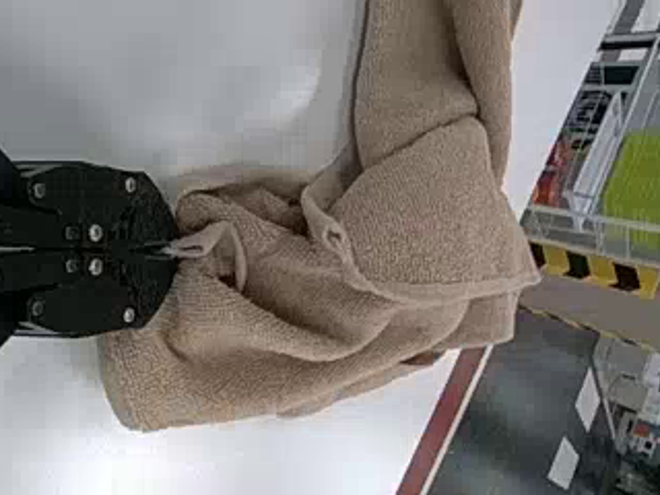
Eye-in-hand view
depth reading for point (256, 351) ... 0.2 meters
true distance point (640, 312) to point (650, 442) ... 11.9 meters
3D dist point (256, 351) to point (454, 450) ... 3.1 meters
point (640, 312) z distance from camera ... 2.1 meters
Distance (point (320, 324), point (644, 34)) ... 1.8 meters
depth of point (644, 34) ... 1.5 meters
range offset point (650, 442) behind point (551, 337) ... 7.1 meters
farther from lens, point (454, 450) or point (320, 324) ... Point (454, 450)
